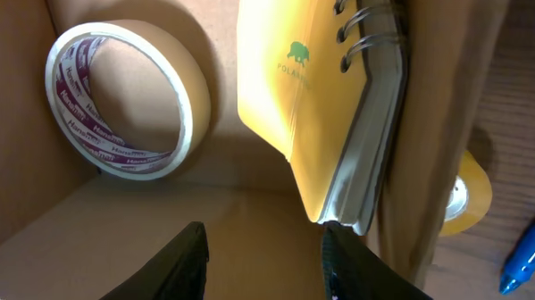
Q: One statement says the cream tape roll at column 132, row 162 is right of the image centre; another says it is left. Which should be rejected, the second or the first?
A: the first
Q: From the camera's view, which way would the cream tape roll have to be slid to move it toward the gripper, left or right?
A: right
